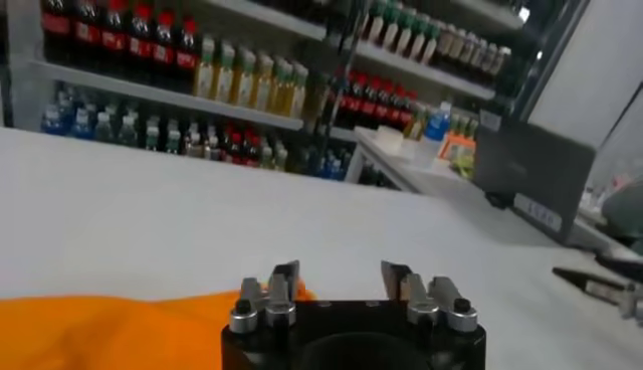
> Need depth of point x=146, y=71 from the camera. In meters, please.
That's 1.12 meters.
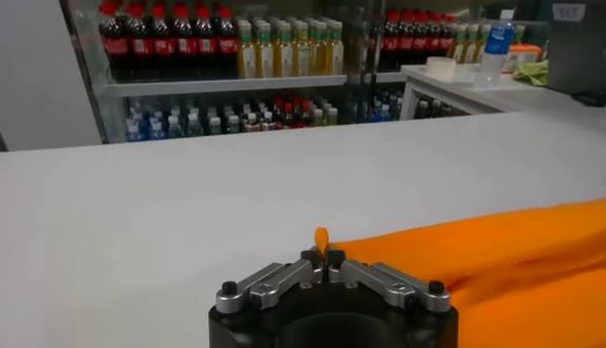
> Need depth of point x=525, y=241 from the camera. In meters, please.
That's 0.28 meters.
